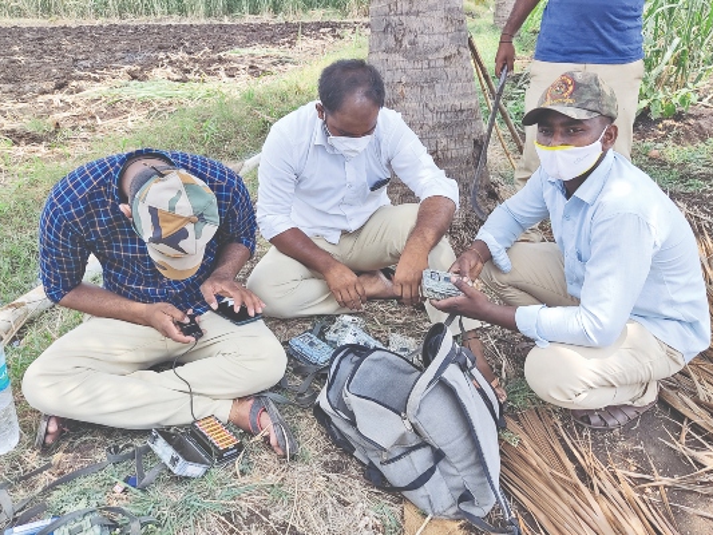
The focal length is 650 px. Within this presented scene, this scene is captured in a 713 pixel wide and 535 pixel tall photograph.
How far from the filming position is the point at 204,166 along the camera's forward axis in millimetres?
2887

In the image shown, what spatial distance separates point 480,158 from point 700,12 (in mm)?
3308

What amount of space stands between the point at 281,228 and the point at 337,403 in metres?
1.10

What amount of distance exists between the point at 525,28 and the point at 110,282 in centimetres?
1045

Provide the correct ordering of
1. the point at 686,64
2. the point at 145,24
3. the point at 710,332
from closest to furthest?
the point at 710,332 → the point at 686,64 → the point at 145,24

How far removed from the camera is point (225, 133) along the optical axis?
6.23 metres

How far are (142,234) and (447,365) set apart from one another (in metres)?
1.26

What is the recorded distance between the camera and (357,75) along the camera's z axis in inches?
118

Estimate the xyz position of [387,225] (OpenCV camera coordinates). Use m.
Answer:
(0.17, -0.23, 3.55)

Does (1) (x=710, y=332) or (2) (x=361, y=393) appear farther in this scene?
(1) (x=710, y=332)

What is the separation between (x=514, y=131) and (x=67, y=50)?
9.15 m

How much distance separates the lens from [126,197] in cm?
261

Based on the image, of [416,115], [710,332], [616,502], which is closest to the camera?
[616,502]

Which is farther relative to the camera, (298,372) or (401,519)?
(298,372)

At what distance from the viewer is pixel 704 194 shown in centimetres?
483

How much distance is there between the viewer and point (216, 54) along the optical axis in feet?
35.4

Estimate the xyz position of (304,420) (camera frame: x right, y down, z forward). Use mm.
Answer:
(-233, 683, 2884)

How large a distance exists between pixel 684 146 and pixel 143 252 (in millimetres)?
4916

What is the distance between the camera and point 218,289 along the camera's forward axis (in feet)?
9.65

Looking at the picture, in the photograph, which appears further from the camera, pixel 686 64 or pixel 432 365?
pixel 686 64

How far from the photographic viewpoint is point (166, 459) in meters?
2.57

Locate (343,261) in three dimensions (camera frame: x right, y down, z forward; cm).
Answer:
(-8, -3, 370)

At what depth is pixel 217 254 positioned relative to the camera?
10.2 feet
